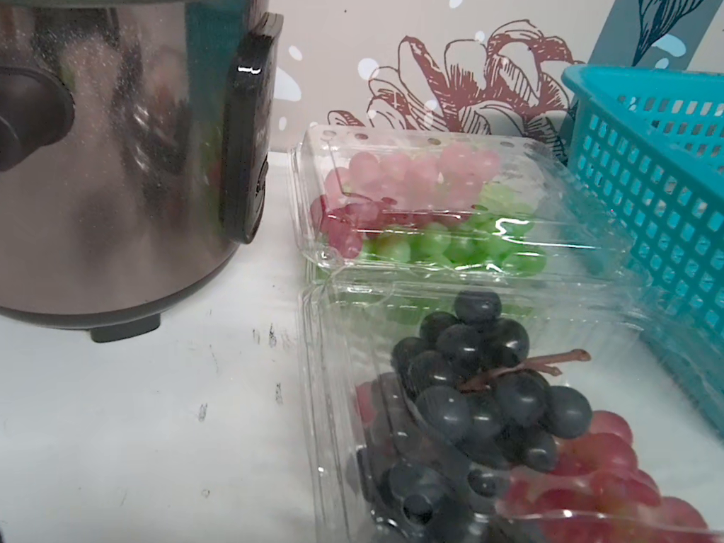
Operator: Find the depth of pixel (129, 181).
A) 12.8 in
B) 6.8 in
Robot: B
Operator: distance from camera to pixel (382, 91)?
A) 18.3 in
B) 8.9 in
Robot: A
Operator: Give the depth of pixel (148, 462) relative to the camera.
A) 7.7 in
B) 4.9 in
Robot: A
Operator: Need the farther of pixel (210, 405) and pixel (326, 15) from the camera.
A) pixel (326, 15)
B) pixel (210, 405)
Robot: A
